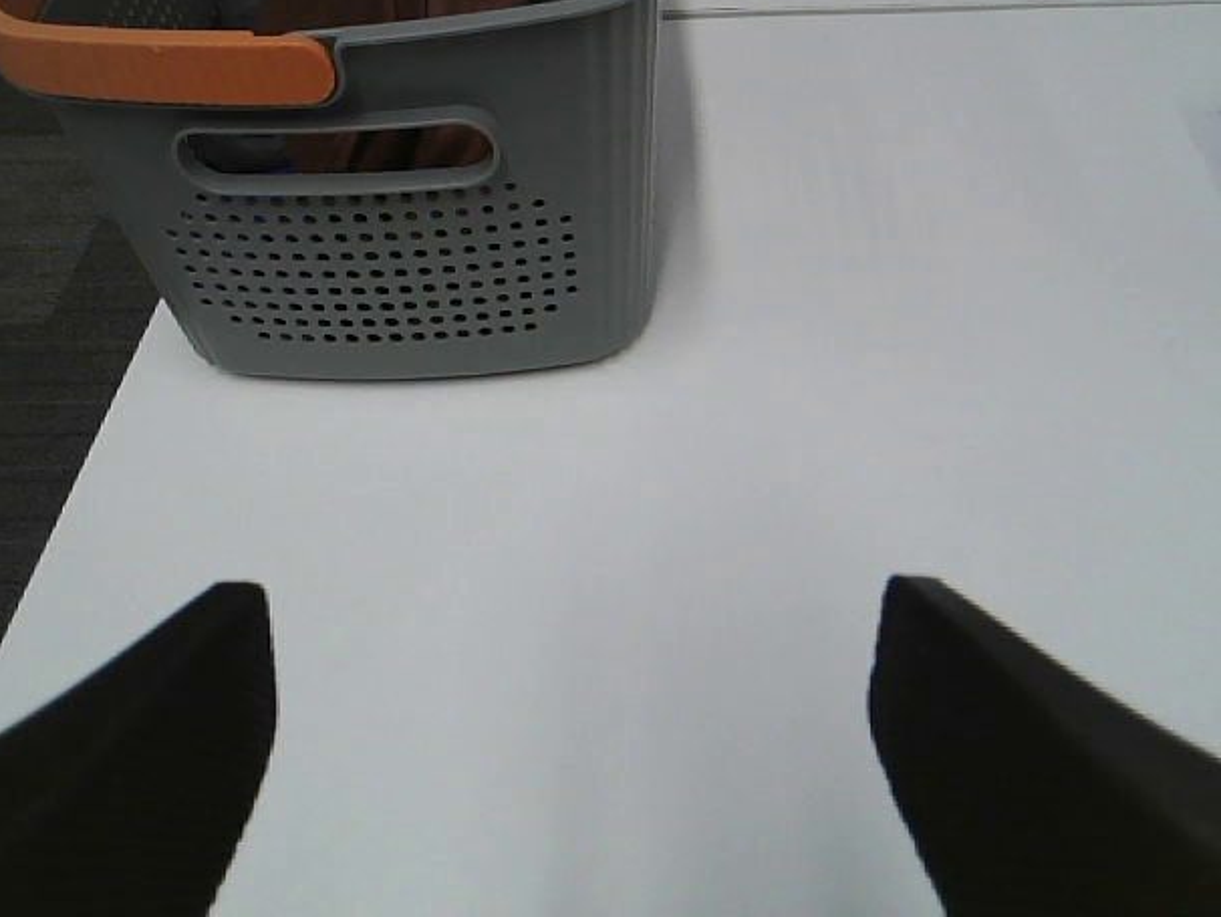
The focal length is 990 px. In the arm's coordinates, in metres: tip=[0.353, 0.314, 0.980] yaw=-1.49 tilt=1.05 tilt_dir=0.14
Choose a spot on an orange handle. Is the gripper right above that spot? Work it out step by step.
Orange handle: pixel (144, 55)
Going straight down, the gripper lands: below the picture
Gap right in the picture ≈ -0.142 m
Gap up in the picture ≈ 0.235 m
Picture right, in the arm's axes = (cos(yaw), sin(yaw)) = (cos(-1.49), sin(-1.49)) = (0.081, -0.997)
Picture up, in the arm's axes = (-sin(yaw), cos(yaw)) = (0.997, 0.081)
Move = gap right × picture right + gap up × picture up = -0.142 × (0.081, -0.997) + 0.235 × (0.997, 0.081) = (0.223, 0.161) m
Goal = tip + move = (0.353, 0.314) + (0.223, 0.161) = (0.576, 0.475) m
Length of the move = √(0.223² + 0.161²) = 0.275 m
Lined up (within 0.02 m)? 0.275 ≥ 0.02, so no
